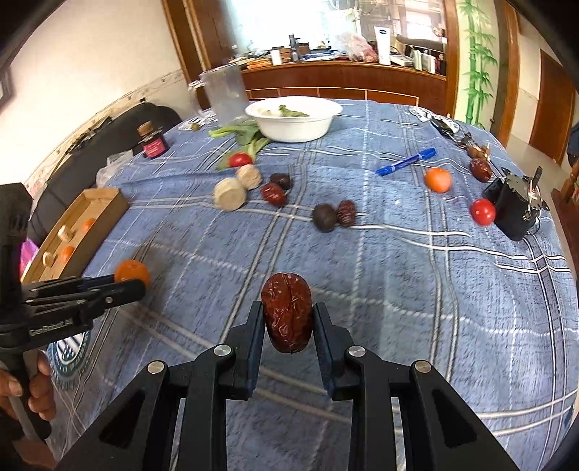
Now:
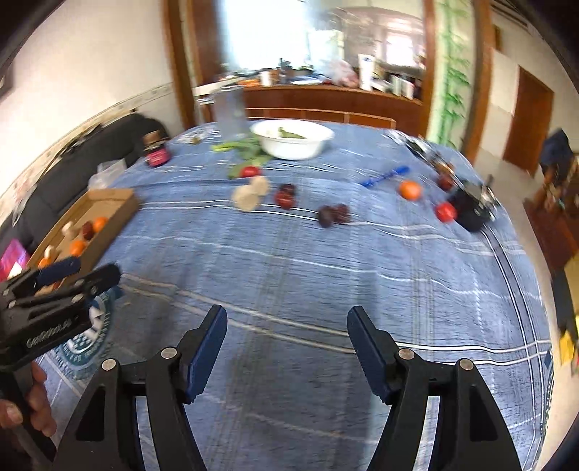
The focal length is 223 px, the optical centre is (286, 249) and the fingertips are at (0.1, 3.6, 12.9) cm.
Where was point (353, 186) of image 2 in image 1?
[365, 175]
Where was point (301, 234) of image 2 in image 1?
[289, 241]
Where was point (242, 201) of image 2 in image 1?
[224, 198]
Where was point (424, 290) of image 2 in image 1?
[448, 332]
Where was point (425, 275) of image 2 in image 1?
[452, 309]
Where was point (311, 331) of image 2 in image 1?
[282, 383]
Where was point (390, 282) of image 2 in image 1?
[403, 317]
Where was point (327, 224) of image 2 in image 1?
[325, 227]
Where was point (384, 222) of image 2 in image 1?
[403, 224]
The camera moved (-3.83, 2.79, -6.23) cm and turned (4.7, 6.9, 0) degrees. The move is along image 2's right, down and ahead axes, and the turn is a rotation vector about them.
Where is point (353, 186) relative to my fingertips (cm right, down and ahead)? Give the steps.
Same point in image 1: (365, 175)
Lens distortion: small
With the camera's turn undone = (365, 175) rotated by (-4.7, -6.9, 0) degrees = (334, 197)
Parallax in x = 334 - 353 = -19 px
Pixels from centre = 334 - 286 = 48 px
Depth = (focal length * move right - pixels from centre * move ahead) / parallax = (223 * (-3.83) - 48 * (-6.23)) / (-19) = (-854.09 - (-299.04)) / (-19) = -555.05 / (-19) = 29.2 cm
Right of the camera ≈ 9.4 cm
Down from the camera ≈ -8.8 cm
From the fingertips = (right, down, depth) - fingertips = (9.4, -8.8, 29.2) - (0.1, 3.6, 12.9) = (9.3, -12.4, 16.3) cm
Between the fingers? no
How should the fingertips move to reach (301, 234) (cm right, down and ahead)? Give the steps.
Same point in image 1: (289, 241)
Lens distortion: small
With the camera's turn undone = (289, 241) rotated by (-4.7, -6.9, 0) degrees = (262, 259)
Parallax in x = 262 - 301 = -39 px
Pixels from centre = 262 - 286 = -24 px
Depth = (focal length * move right - pixels from centre * move ahead) / parallax = (223 * (-3.83) - (-24) * (-6.23)) / (-39) = (-854.09 - 149.52) / (-39) = -1003.61 / (-39) = 25.7 cm
Right of the camera = (x - centre x) * depth / focal length = (301 - 286) * 25.7 / 223 = 1.7 cm
Down from the camera = (y - centre y) * depth / focal length = (234 - 249) * 25.7 / 223 = -1.7 cm
From the fingertips = (right, down, depth) - fingertips = (1.7, -1.7, 25.7) - (0.1, 3.6, 12.9) = (1.6, -5.3, 12.8) cm
Between the fingers? no
